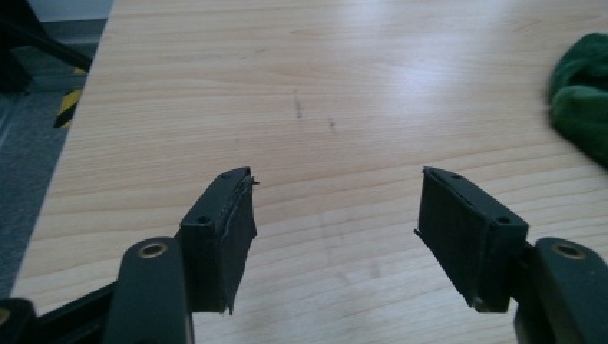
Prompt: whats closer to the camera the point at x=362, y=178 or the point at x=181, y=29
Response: point at x=362, y=178

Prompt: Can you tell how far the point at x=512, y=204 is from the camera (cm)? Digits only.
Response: 18.0

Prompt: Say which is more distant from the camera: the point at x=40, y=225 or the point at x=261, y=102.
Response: point at x=261, y=102

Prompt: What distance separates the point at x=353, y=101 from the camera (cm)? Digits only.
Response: 22.8

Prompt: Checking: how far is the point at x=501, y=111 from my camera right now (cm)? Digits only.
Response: 22.8

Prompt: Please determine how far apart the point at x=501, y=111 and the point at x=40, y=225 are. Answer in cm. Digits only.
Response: 29.9

